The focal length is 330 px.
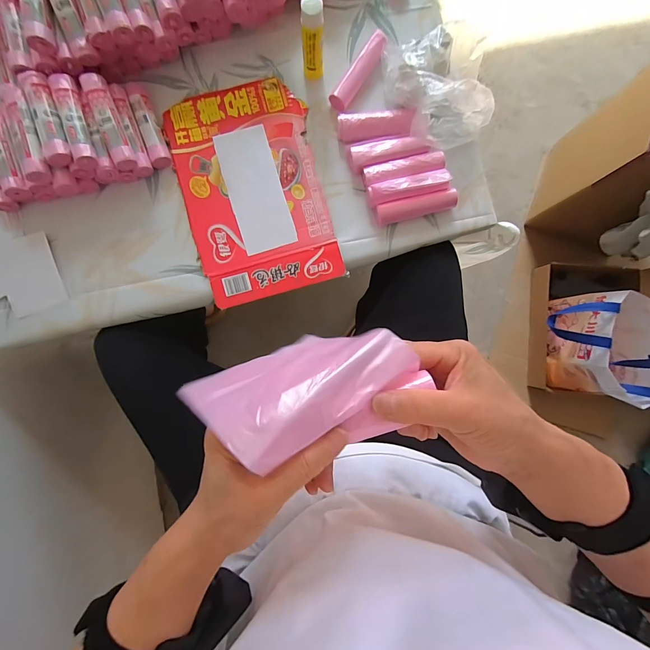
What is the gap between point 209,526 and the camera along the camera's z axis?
0.19 metres

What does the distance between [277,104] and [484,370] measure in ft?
1.59

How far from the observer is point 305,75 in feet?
1.61

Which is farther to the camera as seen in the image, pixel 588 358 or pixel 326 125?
pixel 588 358

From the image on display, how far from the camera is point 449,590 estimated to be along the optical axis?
20.4 cm

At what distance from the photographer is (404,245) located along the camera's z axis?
1.639 feet

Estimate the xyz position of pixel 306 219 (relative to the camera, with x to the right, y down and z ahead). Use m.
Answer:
(-0.028, -0.157, 0.485)

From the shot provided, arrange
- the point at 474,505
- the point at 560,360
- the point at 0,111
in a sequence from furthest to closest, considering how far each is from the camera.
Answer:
1. the point at 560,360
2. the point at 0,111
3. the point at 474,505

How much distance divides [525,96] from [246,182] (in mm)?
1062

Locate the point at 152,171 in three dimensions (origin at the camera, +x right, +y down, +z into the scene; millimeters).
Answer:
(-247, -219, 467)

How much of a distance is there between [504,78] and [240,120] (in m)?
0.98

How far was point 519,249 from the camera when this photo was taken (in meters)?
0.94

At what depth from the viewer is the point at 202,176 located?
481mm

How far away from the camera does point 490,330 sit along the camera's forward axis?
3.168 feet

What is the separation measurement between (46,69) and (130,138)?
0.12m

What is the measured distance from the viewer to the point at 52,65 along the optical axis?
41.0 centimetres

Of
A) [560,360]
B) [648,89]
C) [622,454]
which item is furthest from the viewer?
[622,454]

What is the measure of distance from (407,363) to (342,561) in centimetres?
16.1

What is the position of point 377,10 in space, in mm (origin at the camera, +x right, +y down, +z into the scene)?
(79, -476, 495)

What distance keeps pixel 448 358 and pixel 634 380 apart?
0.84 meters

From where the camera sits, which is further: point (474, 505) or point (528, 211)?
point (528, 211)

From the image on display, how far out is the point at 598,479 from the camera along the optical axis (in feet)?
0.69

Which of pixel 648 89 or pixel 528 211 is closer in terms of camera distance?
pixel 648 89
